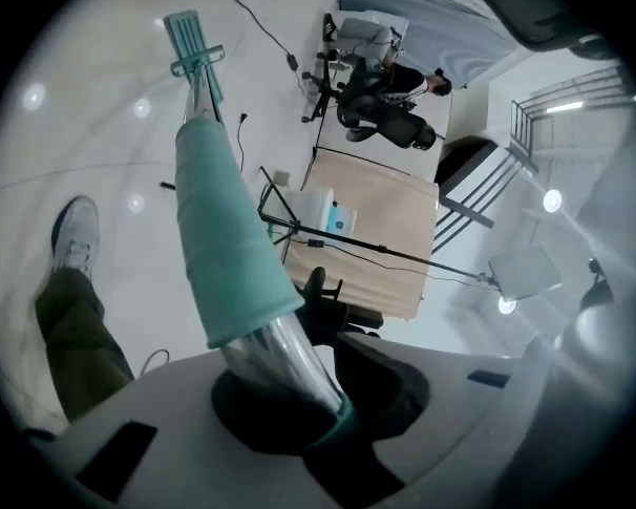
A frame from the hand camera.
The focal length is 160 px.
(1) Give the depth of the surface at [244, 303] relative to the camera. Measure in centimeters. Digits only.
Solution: 6.2
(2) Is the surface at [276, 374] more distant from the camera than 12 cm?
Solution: No
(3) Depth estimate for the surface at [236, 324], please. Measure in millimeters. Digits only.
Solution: 59
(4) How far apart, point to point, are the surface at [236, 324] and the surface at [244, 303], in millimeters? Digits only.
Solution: 9
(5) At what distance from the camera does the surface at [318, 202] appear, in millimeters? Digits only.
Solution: 952
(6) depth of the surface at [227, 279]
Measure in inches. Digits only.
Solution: 2.5
